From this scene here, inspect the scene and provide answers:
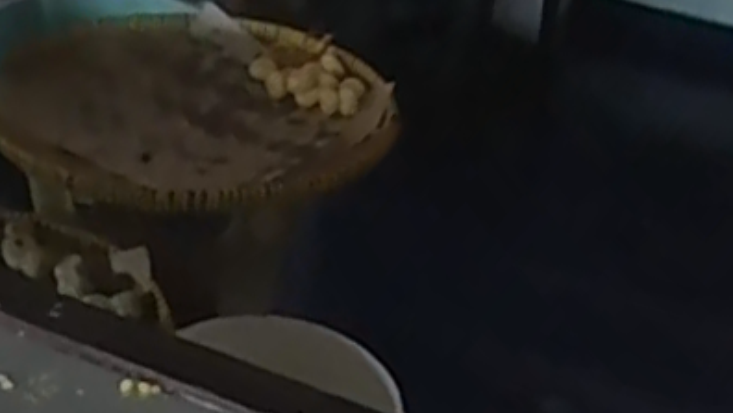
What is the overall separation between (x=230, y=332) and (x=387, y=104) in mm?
470

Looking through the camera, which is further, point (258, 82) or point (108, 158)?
point (258, 82)

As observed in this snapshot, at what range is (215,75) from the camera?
1.65 metres

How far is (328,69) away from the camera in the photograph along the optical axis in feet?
5.37

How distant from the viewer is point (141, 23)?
5.598 feet

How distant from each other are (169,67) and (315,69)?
226 mm

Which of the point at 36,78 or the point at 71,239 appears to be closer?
the point at 71,239

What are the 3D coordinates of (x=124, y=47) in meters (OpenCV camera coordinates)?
(-0.373, -0.246, 1.673)

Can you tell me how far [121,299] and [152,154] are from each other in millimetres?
240

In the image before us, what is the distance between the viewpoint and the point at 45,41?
5.302ft

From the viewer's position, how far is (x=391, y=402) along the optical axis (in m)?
1.22

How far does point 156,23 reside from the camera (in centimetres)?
170.9

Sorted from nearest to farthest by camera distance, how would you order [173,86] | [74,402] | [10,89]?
[74,402] < [10,89] < [173,86]

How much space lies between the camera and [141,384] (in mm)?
645

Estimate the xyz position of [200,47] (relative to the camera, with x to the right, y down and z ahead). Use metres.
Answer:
(-0.257, -0.247, 1.683)

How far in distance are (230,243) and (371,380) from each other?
0.975ft

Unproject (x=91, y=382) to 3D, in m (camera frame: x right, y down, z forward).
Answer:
(-0.162, 0.103, 0.634)

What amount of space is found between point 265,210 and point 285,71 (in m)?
0.32

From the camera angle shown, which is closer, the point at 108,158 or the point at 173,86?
the point at 108,158

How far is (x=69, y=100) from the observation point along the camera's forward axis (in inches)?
59.86

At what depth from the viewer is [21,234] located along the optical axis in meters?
1.31

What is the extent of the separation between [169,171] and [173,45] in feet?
1.17

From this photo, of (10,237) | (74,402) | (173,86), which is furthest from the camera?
(173,86)
